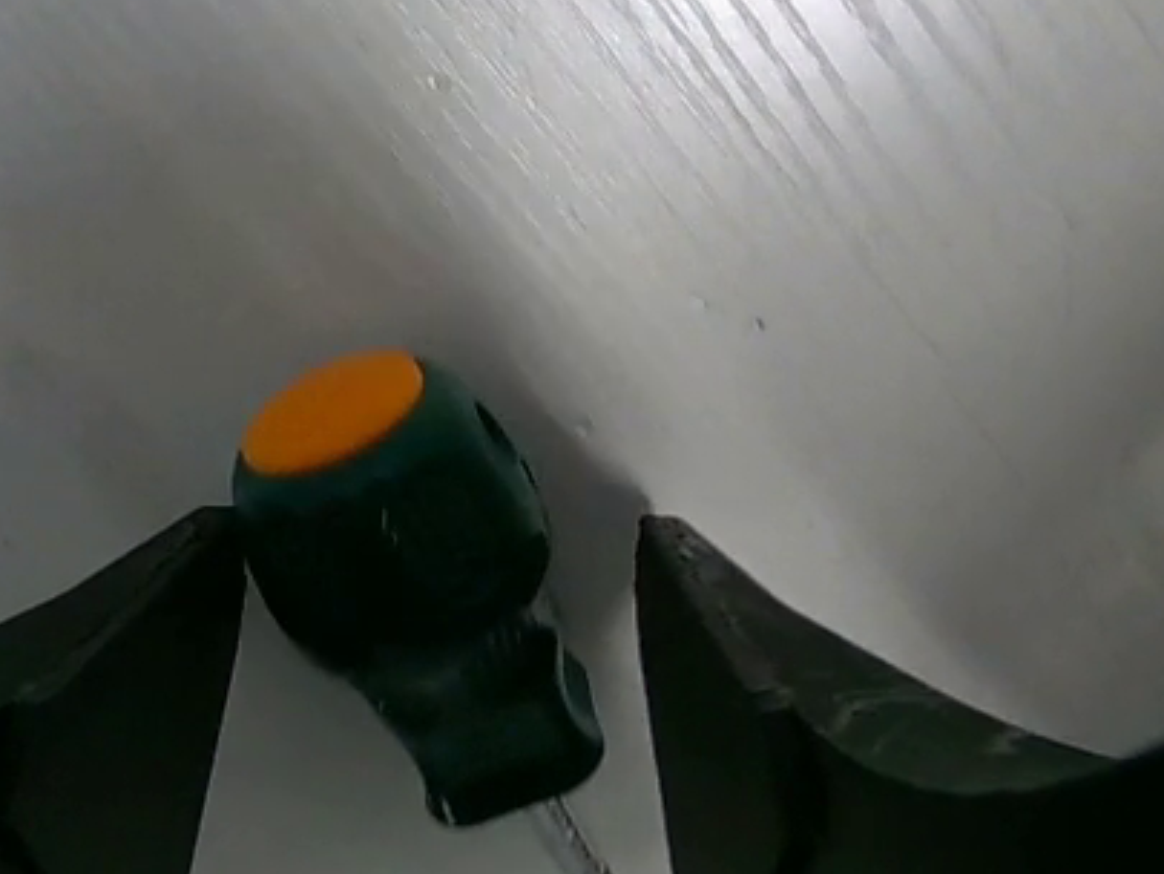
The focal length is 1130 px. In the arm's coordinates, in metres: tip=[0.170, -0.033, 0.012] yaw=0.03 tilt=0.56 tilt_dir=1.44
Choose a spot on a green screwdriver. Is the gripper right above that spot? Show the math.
Green screwdriver: pixel (395, 536)
Going straight down, the gripper lands at: (432, 528)
Error right in the picture ≈ -0.006 m
Error up in the picture ≈ 0.011 m
Picture right, in the arm's axes = (cos(yaw), sin(yaw)) = (cos(0.03), sin(0.03)) = (1.000, 0.030)
Picture up, in the arm's axes = (-sin(yaw), cos(yaw)) = (-0.030, 1.000)
Move = error right · picture right + error up · picture up = -0.006 · (1.000, 0.030) + 0.011 · (-0.030, 1.000) = (-0.006, 0.011) m
Goal = tip + move = (0.170, -0.033) + (-0.006, 0.011) = (0.164, -0.022) m
Length of the move = √((-0.006)² + 0.011²) = 0.013 m
Lined up (within 0.02 m)? 0.013 < 0.02, so yes
